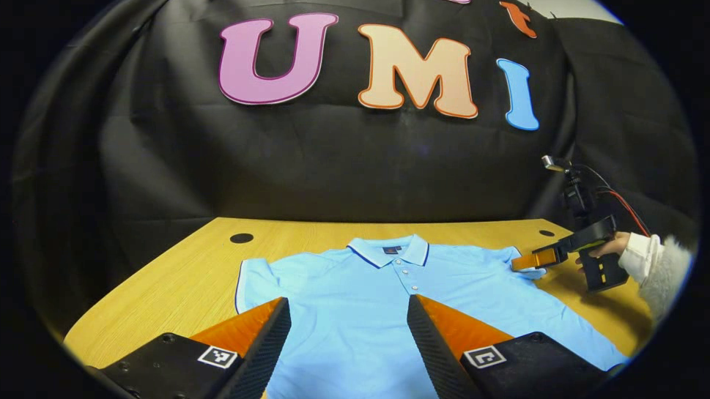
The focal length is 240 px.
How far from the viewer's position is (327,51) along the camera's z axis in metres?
0.456

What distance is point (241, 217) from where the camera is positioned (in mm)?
565

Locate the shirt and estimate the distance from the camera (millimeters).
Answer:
(352, 344), 187 millimeters

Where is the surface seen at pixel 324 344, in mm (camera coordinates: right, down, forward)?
(-29, 162, 188)

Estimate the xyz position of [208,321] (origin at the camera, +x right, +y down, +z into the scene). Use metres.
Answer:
(-0.165, 0.157, 0.191)

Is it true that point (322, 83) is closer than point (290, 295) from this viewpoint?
No

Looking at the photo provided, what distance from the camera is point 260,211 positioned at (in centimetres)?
56.6

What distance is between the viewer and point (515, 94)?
20.31 inches

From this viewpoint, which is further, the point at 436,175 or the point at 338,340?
the point at 436,175

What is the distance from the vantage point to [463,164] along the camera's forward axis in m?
0.566

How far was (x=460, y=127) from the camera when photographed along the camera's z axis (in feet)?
1.761

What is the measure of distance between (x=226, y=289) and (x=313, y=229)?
0.286m

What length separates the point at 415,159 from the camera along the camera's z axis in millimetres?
554

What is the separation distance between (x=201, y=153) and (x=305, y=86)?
32.6 centimetres

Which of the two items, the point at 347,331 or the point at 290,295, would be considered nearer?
the point at 347,331

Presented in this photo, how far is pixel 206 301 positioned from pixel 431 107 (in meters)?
0.624

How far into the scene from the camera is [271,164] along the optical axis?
1.750 ft

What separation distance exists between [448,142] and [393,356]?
0.539 m
